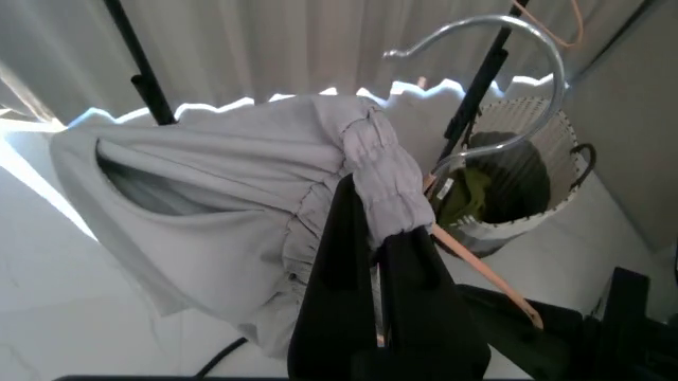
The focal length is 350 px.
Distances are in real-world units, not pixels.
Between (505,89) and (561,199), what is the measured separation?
99.6 cm

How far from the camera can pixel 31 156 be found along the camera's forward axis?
1340 mm

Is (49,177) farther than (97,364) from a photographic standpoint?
Yes

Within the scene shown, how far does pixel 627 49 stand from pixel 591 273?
905 mm

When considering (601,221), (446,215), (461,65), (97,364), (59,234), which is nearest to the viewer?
(446,215)

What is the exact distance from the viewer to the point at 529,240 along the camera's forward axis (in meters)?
1.32

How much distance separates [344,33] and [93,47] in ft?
2.95

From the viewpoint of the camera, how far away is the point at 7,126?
1.39m

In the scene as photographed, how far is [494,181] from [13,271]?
5.687 ft

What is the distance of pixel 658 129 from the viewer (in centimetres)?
127.2

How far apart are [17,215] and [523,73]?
2.25 m

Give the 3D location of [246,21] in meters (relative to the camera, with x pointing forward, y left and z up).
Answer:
(1.205, 0.325, 0.609)

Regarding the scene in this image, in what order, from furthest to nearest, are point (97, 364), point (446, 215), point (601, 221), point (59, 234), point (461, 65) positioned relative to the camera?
point (461, 65) → point (601, 221) → point (59, 234) → point (97, 364) → point (446, 215)

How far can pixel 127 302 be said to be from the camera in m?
1.11

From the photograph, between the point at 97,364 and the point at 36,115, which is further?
the point at 36,115

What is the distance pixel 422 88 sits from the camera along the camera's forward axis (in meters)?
1.64

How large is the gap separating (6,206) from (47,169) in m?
0.18

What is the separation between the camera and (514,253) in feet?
4.24

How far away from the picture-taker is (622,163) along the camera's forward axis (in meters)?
1.40

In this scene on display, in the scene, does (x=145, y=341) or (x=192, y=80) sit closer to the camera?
(x=145, y=341)

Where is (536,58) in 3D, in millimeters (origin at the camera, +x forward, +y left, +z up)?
(1605, -940, 636)

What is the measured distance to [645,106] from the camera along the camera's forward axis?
4.276 feet

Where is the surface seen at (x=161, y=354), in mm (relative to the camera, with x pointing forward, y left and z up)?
(1044, 544, -498)
